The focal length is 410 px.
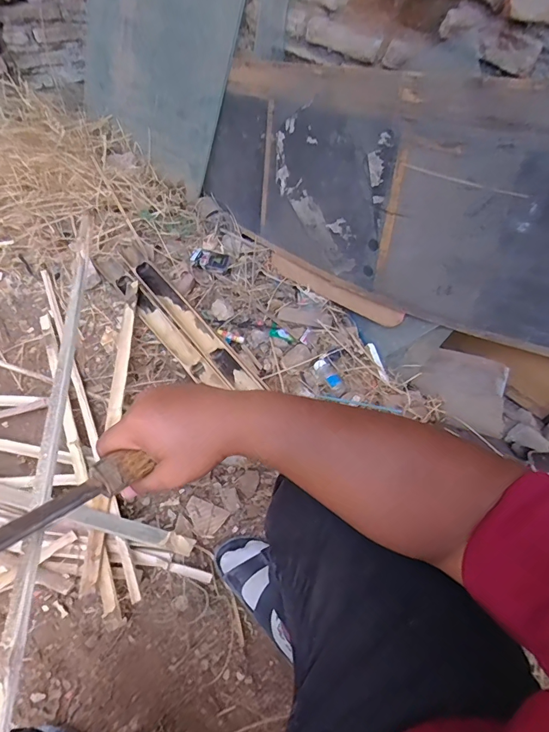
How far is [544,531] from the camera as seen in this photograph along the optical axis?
279mm

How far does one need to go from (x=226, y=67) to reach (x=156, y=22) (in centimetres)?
37.6

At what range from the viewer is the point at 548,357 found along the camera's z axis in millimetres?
857

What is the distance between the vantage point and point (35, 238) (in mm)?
1226

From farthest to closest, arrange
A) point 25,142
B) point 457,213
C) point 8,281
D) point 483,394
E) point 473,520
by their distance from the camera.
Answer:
point 25,142
point 8,281
point 483,394
point 457,213
point 473,520

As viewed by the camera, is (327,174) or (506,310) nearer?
(506,310)

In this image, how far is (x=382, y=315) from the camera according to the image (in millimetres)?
1003

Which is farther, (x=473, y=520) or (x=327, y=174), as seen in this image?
(x=327, y=174)

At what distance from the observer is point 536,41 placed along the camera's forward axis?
2.289 ft

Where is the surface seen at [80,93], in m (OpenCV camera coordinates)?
(-0.778, -1.090, 1.659)

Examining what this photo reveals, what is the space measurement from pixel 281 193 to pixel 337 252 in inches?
9.66

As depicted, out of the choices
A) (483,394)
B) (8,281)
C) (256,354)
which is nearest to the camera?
(483,394)

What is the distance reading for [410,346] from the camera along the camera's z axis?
1.001m

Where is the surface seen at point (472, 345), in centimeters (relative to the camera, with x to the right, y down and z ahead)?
(44.1, -4.7, 92.3)

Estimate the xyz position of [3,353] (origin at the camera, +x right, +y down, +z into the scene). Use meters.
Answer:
(-0.678, -0.032, 1.037)

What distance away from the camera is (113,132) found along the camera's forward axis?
1.538 metres

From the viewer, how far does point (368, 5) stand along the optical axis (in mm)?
969

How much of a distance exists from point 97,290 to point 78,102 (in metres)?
1.031

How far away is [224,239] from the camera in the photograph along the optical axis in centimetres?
125.1

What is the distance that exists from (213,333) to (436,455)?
790mm

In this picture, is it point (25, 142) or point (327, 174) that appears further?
point (25, 142)

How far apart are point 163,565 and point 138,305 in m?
0.643

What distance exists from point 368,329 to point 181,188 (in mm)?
847
